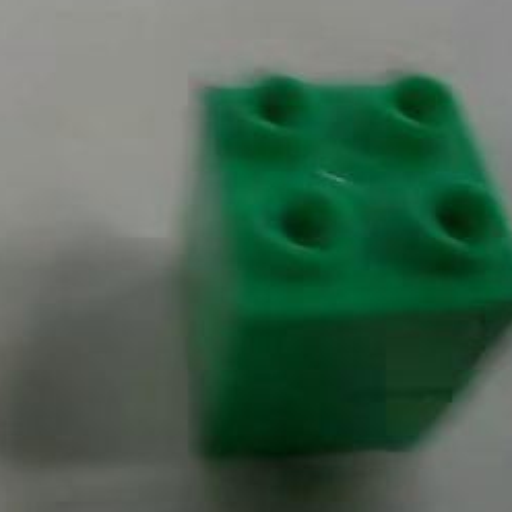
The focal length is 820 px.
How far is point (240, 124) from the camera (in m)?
0.09
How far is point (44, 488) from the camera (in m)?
0.10
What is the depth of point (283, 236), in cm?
8.3
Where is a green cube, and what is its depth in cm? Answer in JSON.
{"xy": [360, 267], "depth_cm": 8.3}
